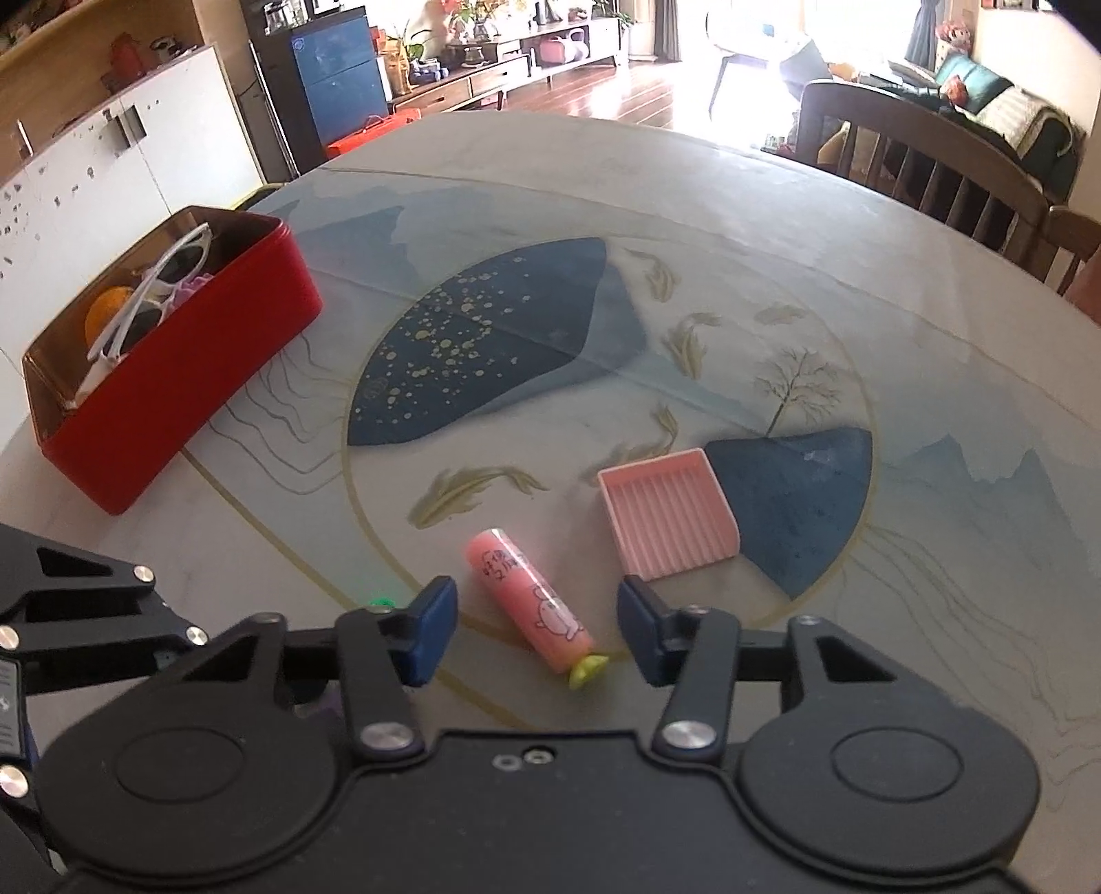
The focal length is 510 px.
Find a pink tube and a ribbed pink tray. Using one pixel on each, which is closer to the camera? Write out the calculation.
Pink tube: at (528, 599), depth ≈ 15.5 cm
Ribbed pink tray: at (666, 513), depth ≈ 17.6 cm
Compare the depths: 15.5 < 17.6
Answer: pink tube
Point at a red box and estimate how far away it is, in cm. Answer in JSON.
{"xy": [207, 372], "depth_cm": 22.5}
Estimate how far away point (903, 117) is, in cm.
50.5
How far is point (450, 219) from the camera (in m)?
0.324
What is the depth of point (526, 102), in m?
2.647
